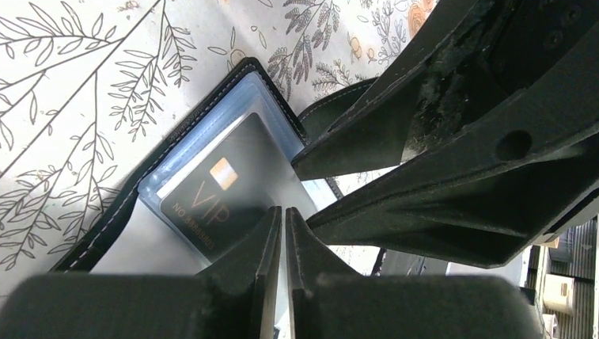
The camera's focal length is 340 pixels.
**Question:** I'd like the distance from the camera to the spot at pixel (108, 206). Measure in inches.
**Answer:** The depth is 4.3 inches.

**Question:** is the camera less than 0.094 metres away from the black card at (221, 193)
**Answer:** No.

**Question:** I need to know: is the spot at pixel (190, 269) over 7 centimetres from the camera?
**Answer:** Yes.

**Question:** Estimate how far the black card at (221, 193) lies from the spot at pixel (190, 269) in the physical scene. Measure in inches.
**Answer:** Roughly 1.3 inches in a straight line.

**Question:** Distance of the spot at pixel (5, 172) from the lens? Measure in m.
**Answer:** Roughly 0.090 metres from the viewpoint.

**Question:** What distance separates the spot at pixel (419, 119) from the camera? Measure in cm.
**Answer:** 14.8 centimetres from the camera.

